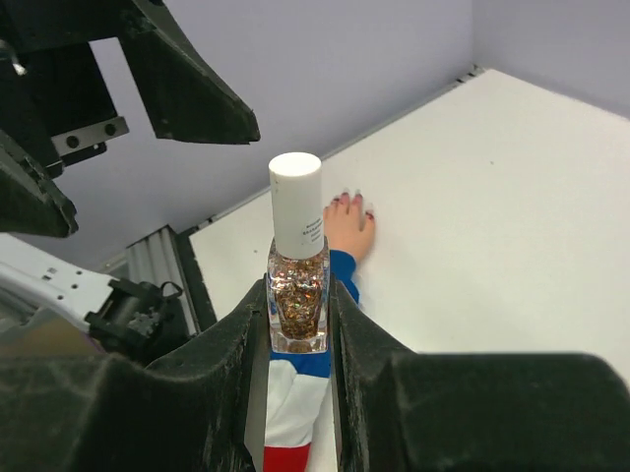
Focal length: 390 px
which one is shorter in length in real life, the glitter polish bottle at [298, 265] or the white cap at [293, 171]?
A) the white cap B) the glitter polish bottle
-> A) the white cap
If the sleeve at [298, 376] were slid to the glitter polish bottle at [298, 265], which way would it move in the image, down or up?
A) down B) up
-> B) up
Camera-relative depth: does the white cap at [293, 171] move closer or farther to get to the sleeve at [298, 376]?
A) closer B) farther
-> B) farther
